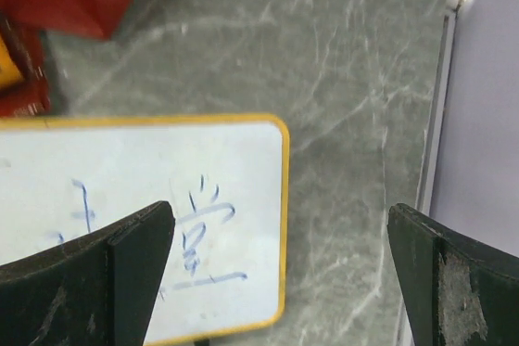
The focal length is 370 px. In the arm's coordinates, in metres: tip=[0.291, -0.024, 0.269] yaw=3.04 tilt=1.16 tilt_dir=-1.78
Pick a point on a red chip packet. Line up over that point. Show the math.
Red chip packet: at (24, 99)
Going straight down, the gripper lands at: (243, 235)
Offset right in the picture ≈ -0.218 m
Offset up in the picture ≈ 0.133 m
Picture right, in the arm's axes = (cos(yaw), sin(yaw)) = (cos(3.04), sin(3.04)) = (-0.995, 0.101)
Picture up, in the arm's axes = (-sin(yaw), cos(yaw)) = (-0.101, -0.995)
Move = offset right * picture right + offset up * picture up = -0.218 * (-0.995, 0.101) + 0.133 * (-0.101, -0.995) = (0.203, -0.154) m
Target = tip + move = (0.291, -0.024) + (0.203, -0.154) = (0.494, -0.178) m
Distance to move = sqrt(0.203^2 + (-0.154)^2) = 0.255 m
Lined up before the move (within 0.02 m)? 0.255 >= 0.02, so no
